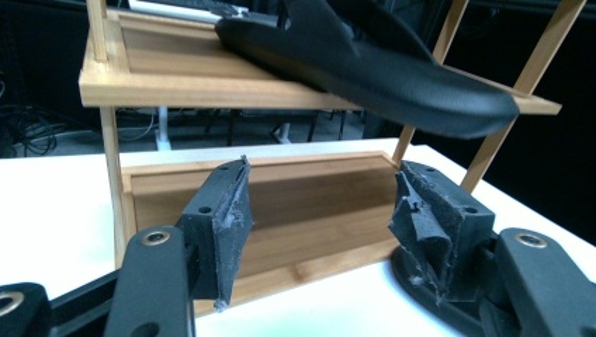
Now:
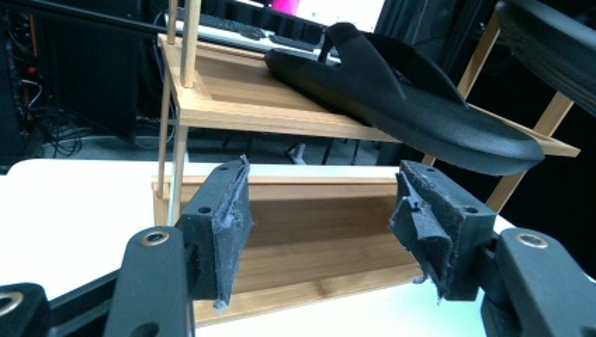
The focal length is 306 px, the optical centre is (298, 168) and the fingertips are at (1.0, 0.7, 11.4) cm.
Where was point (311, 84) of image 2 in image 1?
[259, 51]
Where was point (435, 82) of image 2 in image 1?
[400, 39]
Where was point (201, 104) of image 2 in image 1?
[111, 78]
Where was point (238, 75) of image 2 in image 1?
[180, 47]
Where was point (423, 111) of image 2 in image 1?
[380, 70]
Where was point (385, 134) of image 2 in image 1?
[342, 99]
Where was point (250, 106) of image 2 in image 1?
[180, 78]
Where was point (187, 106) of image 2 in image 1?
[90, 81]
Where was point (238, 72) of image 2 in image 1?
[181, 44]
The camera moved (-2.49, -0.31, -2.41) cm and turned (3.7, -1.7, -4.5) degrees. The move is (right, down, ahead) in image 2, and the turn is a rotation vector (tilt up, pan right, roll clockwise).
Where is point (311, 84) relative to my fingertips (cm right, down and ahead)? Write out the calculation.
In image 1: (259, 51)
Lens distortion: small
Without the rotation = (259, 51) rotated by (-3.7, 1.7, 4.5) degrees = (277, 71)
Shift in x = 277 - 311 = -34 px
Pixels from centre = 277 - 298 = -21 px
Depth = (focal length * move right - pixels from centre * move ahead) / shift = (306 * (-2.49) - (-21) * (-2.41)) / (-34) = (-761.94 - 50.61) / (-34) = -812.55 / (-34) = 23.9 cm
Right of the camera = (x - centre x) * depth / focal length = (311 - 298) * 23.9 / 306 = 1.0 cm
Down from the camera = (y - centre y) * depth / focal length = (84 - 168) * 23.9 / 306 = -6.6 cm
From the fingertips = (right, down, depth) - fingertips = (1.0, -6.6, 23.9) - (1.0, 0.7, 11.4) = (0.0, -7.3, 12.5) cm
Is that point where the fingertips would close? no
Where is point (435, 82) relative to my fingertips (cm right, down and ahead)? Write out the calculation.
In image 1: (400, 39)
Lens distortion: small
Without the rotation = (400, 39) rotated by (-3.7, 1.7, 4.5) degrees = (417, 69)
Shift in x = 417 - 435 = -18 px
Pixels from centre = 417 - 298 = 119 px
Depth = (focal length * move right - pixels from centre * move ahead) / shift = (306 * (-2.49) - 119 * (-2.41)) / (-18) = (-761.94 - (-286.79)) / (-18) = -475.15 / (-18) = 26.4 cm
Right of the camera = (x - centre x) * depth / focal length = (435 - 298) * 26.4 / 306 = 11.8 cm
Down from the camera = (y - centre y) * depth / focal length = (82 - 168) * 26.4 / 306 = -7.4 cm
From the fingertips = (right, down, depth) - fingertips = (11.8, -7.4, 26.4) - (1.0, 0.7, 11.4) = (10.8, -8.1, 15.0) cm
Is that point where the fingertips would close? no
